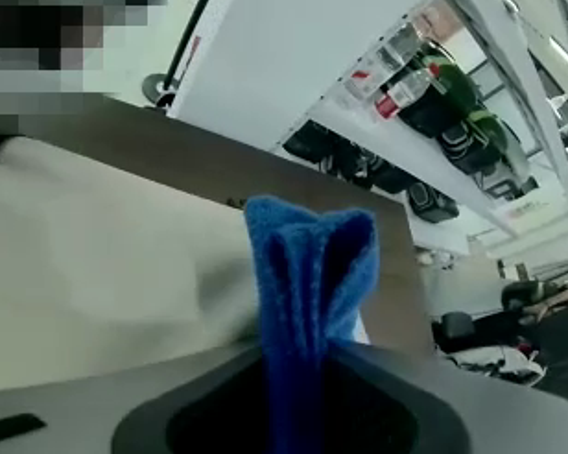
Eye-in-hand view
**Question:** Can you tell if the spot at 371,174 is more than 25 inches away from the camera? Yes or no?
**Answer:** yes

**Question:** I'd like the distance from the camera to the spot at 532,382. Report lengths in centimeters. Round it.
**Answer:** 66 centimeters

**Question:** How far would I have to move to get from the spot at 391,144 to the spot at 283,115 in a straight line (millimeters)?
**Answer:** 413 millimeters

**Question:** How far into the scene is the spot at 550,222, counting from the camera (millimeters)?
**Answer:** 1445 millimeters

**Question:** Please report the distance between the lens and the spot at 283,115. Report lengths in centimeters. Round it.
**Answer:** 51 centimeters

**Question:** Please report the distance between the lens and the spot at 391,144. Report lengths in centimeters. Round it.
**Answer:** 77 centimeters

